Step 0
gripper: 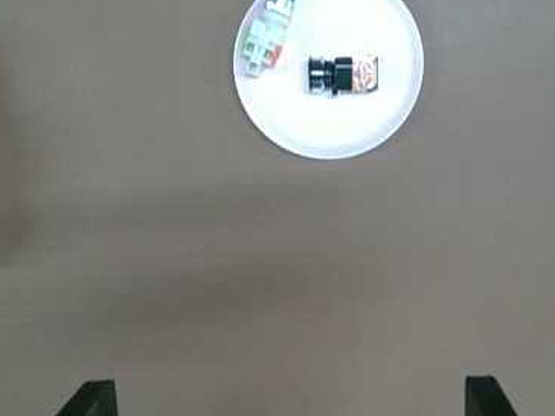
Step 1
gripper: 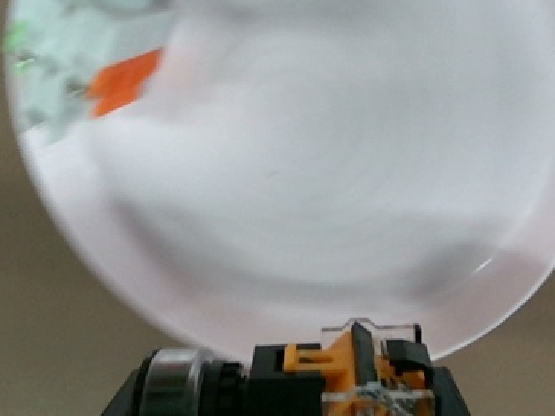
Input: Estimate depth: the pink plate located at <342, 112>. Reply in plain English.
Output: Roughly 18.7 centimetres.
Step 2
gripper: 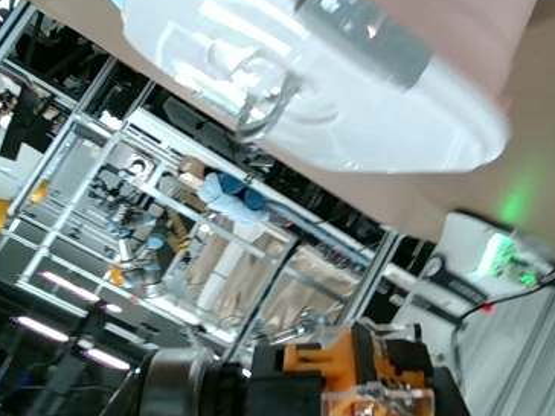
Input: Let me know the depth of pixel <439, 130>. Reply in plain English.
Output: It's about 31.6 centimetres away.
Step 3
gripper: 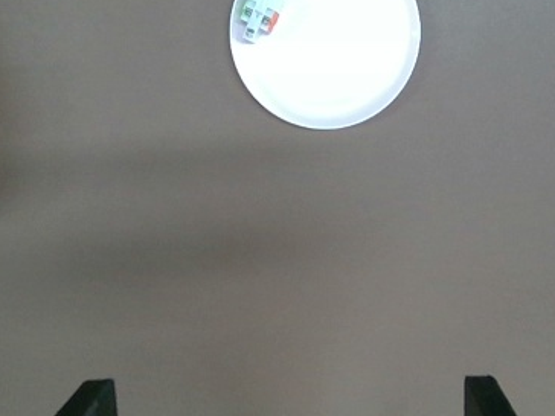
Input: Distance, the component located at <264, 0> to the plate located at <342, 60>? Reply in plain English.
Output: About 9.7 centimetres, straight-line.
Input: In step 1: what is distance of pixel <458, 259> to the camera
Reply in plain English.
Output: It's about 19.5 centimetres away.
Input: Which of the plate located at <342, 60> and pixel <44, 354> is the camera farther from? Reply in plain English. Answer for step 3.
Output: I'd go with pixel <44, 354>.
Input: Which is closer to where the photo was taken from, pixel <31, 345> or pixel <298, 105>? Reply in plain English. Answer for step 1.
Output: Pixel <298, 105>, I think.
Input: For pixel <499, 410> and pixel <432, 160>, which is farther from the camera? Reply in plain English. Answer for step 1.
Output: I'd go with pixel <499, 410>.
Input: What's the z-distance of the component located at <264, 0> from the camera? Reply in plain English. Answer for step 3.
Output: Depth: 53.7 centimetres.
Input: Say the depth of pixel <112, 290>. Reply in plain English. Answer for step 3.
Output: The camera is 66.0 centimetres from pixel <112, 290>.
